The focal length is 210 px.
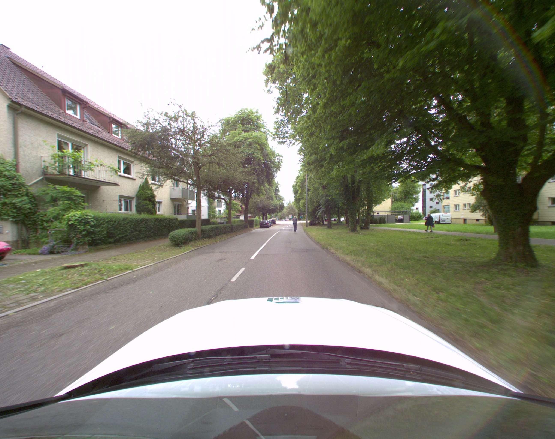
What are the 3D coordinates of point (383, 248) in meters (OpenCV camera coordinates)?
(4.75, 1.40, 9.68)

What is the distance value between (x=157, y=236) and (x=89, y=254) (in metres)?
6.37

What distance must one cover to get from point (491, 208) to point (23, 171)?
18.7m

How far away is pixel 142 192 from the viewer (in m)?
16.9

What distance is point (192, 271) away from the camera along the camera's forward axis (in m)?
6.28

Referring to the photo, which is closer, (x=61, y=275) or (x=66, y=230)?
(x=61, y=275)

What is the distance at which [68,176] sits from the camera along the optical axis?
10.5 m

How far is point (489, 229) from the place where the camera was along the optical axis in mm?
18796

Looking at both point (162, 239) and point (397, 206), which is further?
point (397, 206)

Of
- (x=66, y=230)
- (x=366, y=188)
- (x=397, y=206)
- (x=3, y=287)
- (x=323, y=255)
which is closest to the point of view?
(x=3, y=287)

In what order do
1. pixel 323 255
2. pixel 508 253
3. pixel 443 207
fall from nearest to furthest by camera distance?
pixel 508 253
pixel 323 255
pixel 443 207

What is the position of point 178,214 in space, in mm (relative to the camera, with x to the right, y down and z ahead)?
(-12351, -484, 25023)

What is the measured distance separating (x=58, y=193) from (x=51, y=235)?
2.16 metres

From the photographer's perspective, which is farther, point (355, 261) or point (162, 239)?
point (162, 239)

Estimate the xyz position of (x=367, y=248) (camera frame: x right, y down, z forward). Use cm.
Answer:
(399, 141, 968)

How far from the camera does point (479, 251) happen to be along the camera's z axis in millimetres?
8900

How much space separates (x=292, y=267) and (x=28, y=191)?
41.7ft

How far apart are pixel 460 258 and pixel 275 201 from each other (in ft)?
176

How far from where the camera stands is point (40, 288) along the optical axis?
457 cm

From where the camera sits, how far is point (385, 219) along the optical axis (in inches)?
1776

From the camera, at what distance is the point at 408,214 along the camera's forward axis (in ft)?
171

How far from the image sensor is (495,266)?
5.84 meters

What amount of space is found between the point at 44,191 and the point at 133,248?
4.81m
